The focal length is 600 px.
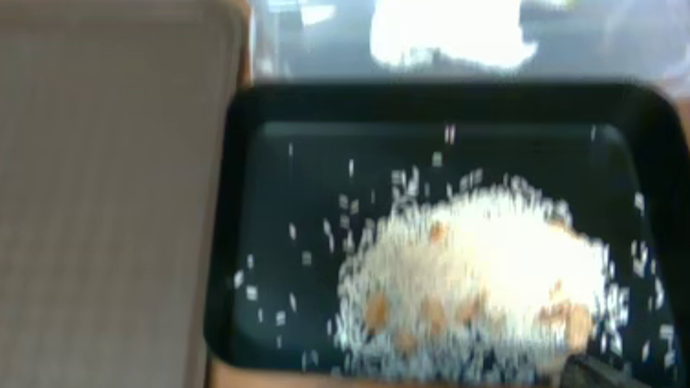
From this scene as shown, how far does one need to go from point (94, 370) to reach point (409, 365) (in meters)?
0.181

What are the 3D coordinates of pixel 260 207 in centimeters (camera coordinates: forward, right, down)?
(38.3, -5.5, 0.9)

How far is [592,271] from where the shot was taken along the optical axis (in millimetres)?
372

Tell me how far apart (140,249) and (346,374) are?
0.489 feet

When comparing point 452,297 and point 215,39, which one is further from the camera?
point 215,39

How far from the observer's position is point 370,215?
0.383 m

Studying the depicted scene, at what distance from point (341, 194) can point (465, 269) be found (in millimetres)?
89

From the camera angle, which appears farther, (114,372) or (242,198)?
(242,198)

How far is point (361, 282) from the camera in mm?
362

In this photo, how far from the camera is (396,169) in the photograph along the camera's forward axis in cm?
40.0

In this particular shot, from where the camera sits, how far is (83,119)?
1.343ft

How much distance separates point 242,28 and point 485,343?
0.915 feet

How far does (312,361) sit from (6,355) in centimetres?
18.4

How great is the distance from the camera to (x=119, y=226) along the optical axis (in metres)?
0.372

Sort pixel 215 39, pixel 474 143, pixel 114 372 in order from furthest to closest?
1. pixel 215 39
2. pixel 474 143
3. pixel 114 372

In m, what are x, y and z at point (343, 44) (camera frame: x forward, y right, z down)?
(0.439, -0.003, -0.109)

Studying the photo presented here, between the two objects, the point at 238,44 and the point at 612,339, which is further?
the point at 238,44

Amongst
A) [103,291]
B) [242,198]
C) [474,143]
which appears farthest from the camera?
[474,143]

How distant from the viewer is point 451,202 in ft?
1.278

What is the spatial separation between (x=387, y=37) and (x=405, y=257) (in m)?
0.163

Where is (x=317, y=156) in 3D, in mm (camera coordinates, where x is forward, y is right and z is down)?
(402, -19, -25)

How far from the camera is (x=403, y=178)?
39.7 cm

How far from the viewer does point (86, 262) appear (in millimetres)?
360
